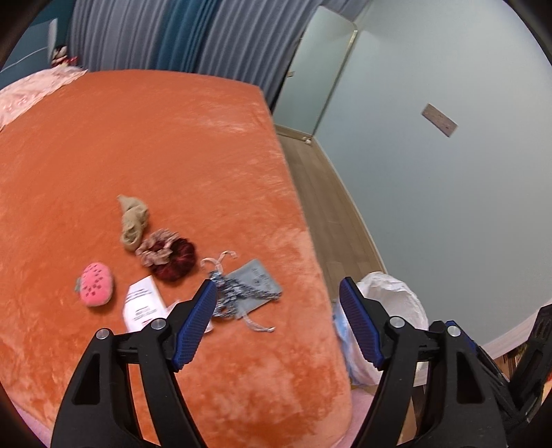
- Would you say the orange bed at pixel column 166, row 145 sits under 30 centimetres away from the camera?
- No
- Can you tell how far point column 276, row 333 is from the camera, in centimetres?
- 29.9 centimetres
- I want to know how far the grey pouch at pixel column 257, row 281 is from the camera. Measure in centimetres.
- 34.6 centimetres
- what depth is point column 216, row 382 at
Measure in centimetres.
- 22.0 centimetres
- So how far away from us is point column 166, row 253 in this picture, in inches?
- 11.2 inches
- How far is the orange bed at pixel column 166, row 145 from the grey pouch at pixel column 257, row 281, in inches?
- 17.6 inches
